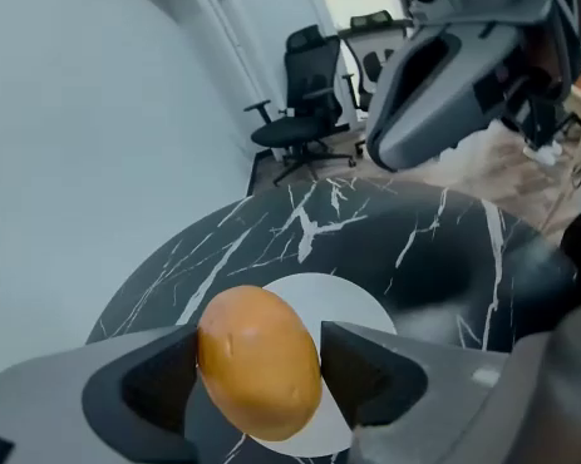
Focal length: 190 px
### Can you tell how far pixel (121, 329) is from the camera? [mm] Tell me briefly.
Close to 221 millimeters.

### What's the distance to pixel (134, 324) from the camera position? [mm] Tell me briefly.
Depth: 220 millimeters.

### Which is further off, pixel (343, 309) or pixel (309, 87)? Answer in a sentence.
My answer is pixel (309, 87).

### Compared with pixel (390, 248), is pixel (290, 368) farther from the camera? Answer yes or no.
No

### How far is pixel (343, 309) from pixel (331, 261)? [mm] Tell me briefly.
Looks like 56 millimeters.

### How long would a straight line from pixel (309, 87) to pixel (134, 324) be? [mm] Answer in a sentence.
It comes to 1610 millimeters.

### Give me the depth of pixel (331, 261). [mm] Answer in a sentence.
Pixel (331, 261) sits about 201 millimeters away.

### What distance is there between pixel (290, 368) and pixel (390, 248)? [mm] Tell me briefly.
Around 164 millimeters, point to point.

